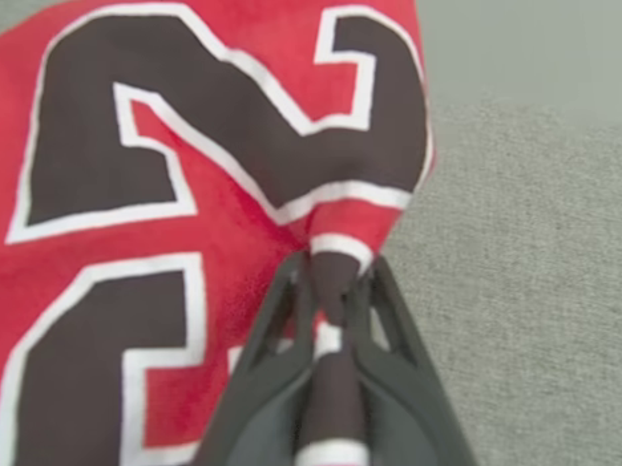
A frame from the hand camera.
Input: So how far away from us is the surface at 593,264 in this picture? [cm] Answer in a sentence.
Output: From where the picture was taken, the surface at 593,264 is about 22.2 centimetres away.
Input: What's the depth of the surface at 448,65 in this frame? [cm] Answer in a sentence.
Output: The surface at 448,65 lies at roughly 60.9 centimetres from the camera.
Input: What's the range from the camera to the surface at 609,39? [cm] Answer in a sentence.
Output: The camera sees the surface at 609,39 at a depth of 57.3 centimetres.
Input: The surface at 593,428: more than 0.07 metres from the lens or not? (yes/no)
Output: yes
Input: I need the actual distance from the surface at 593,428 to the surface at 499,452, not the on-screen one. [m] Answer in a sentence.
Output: The 3D distance between the surface at 593,428 and the surface at 499,452 comes to 0.032 metres.
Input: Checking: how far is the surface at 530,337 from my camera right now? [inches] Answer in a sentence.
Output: The estimated depth of the surface at 530,337 from the camera is 7.7 inches.
